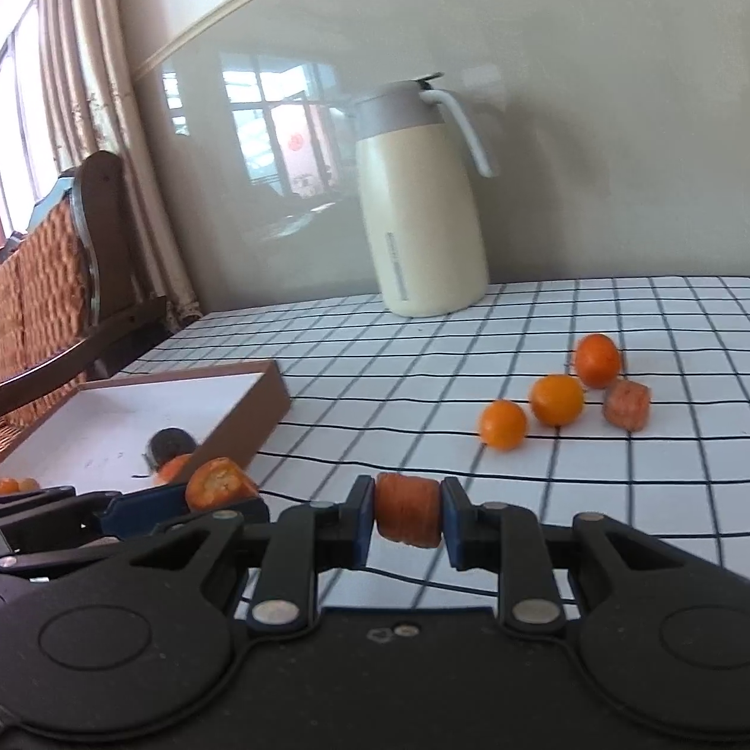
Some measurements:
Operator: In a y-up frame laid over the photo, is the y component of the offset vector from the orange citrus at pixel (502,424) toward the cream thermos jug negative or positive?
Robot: Positive
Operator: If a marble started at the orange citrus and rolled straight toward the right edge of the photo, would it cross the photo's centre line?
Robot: No
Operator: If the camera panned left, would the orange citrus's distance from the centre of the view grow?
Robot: Yes
